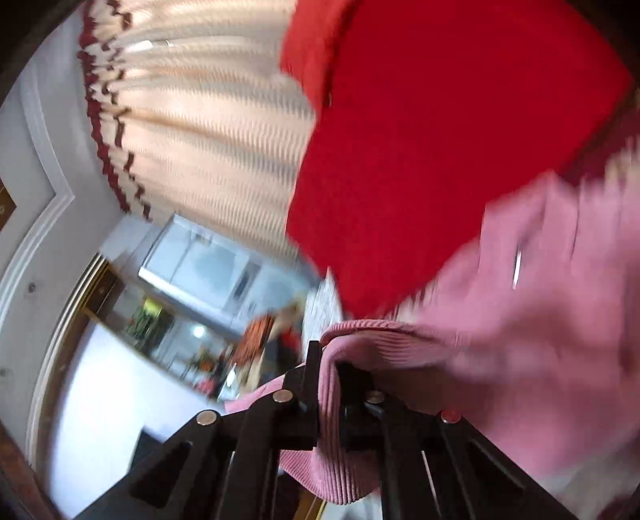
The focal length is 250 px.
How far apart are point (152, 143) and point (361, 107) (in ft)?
4.251

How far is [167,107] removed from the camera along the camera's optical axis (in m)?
0.888

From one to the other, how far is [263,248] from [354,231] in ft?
3.177

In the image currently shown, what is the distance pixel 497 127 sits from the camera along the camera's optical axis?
27.5 cm

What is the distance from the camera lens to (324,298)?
987 mm

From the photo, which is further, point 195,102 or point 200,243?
point 200,243

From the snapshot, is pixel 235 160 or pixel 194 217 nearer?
pixel 235 160

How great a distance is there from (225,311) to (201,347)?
18.89 inches

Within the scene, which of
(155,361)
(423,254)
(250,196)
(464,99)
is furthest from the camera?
(155,361)

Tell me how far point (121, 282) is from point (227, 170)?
1.507 meters

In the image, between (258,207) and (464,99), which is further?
(258,207)

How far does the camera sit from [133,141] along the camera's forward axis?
113.0 cm

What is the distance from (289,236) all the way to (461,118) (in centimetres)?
92.3

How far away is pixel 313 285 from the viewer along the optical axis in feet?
4.585

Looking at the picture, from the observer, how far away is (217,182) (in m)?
1.223

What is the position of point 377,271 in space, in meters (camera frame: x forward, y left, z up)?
(0.694, -0.164, -0.031)

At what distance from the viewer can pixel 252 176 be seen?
3.718 ft

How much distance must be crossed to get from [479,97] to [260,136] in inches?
34.62

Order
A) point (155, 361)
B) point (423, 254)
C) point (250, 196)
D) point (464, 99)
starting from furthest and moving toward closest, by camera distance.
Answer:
1. point (155, 361)
2. point (250, 196)
3. point (423, 254)
4. point (464, 99)

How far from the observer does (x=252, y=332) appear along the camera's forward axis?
3.414ft

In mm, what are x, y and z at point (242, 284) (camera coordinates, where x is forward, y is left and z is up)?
(1451, 477, -145)

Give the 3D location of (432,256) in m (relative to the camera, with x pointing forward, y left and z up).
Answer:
(0.504, -0.247, 0.011)

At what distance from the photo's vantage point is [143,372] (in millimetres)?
1300
